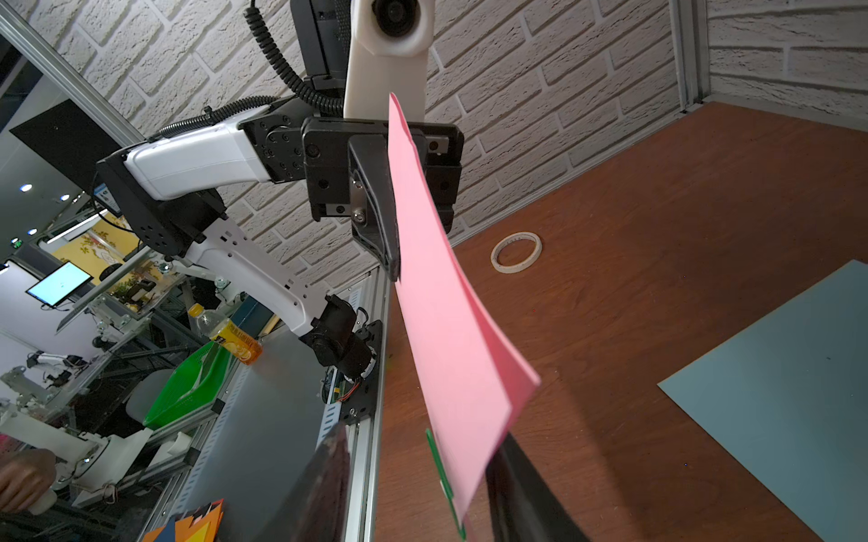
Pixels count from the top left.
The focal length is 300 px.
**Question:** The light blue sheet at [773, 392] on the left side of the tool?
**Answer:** no

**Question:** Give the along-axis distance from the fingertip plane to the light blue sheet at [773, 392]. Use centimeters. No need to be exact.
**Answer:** 13 cm

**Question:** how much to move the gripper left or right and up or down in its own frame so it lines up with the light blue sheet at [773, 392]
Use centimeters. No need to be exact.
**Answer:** 30 cm to the right, 12 cm down

